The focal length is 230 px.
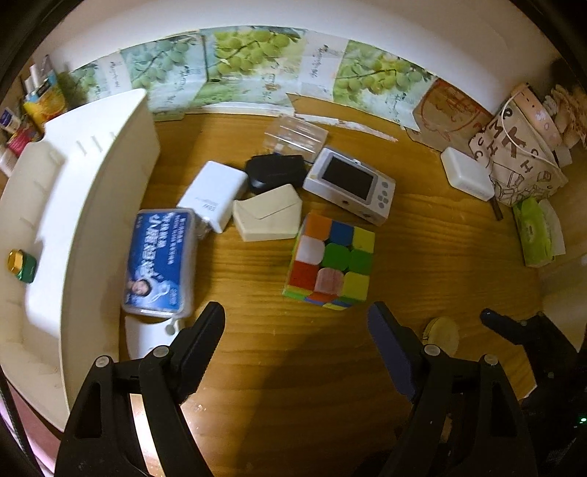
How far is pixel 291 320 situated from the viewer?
186 millimetres

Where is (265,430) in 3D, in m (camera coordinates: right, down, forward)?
(-0.026, 0.163, 0.148)

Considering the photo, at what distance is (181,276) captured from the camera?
15.3 centimetres

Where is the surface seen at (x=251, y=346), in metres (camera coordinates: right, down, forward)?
(-0.035, 0.085, 0.173)

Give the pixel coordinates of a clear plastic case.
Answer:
[297,134]

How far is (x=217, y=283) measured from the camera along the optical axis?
18.6cm

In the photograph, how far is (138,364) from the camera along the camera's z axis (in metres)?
0.063

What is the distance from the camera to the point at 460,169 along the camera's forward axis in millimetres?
258

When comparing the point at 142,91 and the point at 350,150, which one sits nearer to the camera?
the point at 142,91

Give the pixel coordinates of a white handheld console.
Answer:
(350,184)

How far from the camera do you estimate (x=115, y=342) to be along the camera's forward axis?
140mm

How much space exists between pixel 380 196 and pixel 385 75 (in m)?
0.231

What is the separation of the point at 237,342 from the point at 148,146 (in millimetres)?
212

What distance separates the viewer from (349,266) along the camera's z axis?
0.150m

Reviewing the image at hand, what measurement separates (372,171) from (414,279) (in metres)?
0.124

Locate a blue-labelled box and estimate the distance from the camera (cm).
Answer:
[160, 262], 15.2 cm

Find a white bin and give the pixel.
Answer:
[84, 206]

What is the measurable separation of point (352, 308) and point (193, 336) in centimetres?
15.2

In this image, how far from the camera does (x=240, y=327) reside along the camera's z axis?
17.7cm

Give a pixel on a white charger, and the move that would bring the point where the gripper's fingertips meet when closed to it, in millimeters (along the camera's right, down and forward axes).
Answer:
[215, 195], offset (-69, -79, 54)

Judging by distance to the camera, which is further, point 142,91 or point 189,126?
point 189,126

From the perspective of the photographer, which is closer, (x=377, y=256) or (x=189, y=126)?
(x=377, y=256)

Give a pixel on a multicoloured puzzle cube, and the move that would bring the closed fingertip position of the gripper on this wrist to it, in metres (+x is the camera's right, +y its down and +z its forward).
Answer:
(332, 262), offset (0.026, -0.023, 0.019)
